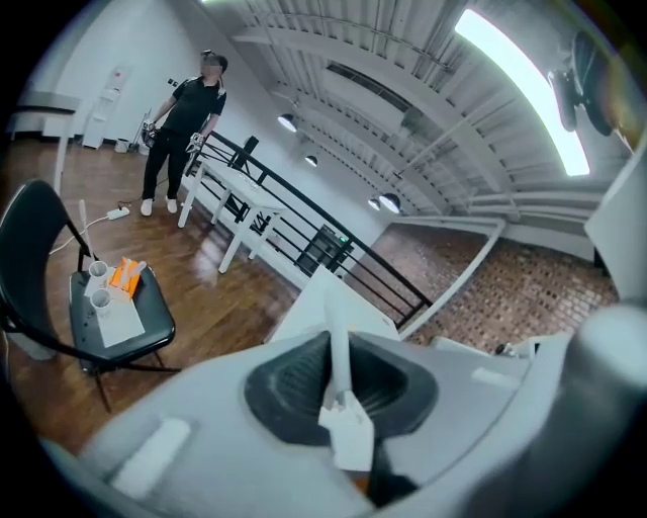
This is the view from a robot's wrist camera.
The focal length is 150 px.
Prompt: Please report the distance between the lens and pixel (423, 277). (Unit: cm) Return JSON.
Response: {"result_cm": 241.0}

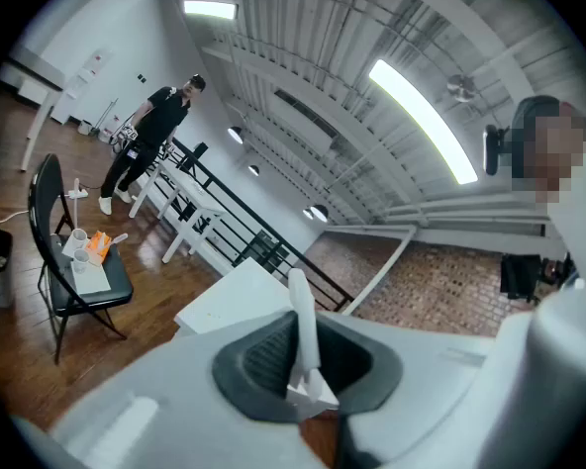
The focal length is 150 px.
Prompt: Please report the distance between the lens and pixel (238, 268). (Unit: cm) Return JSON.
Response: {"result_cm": 75.0}

